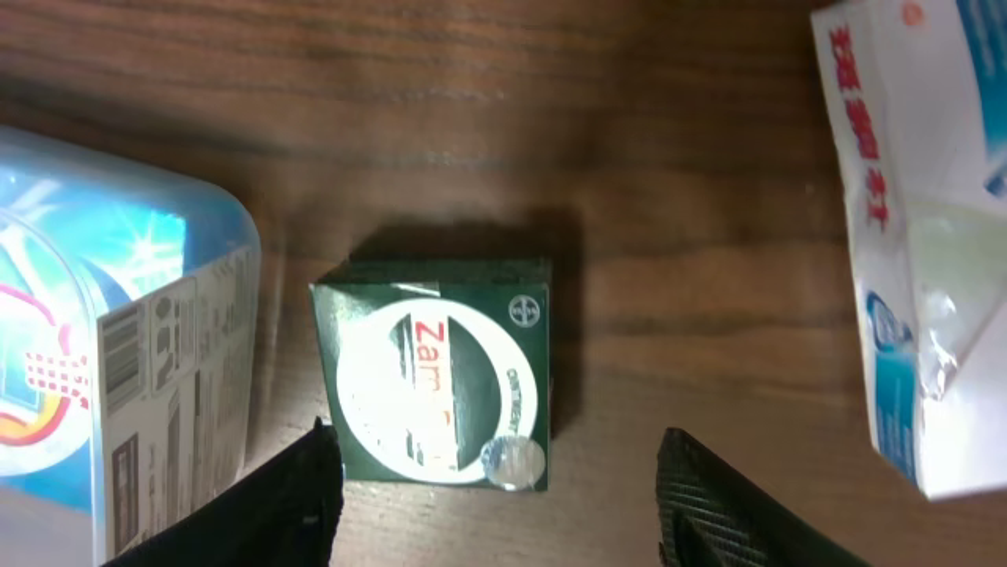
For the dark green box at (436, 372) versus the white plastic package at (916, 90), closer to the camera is the white plastic package.
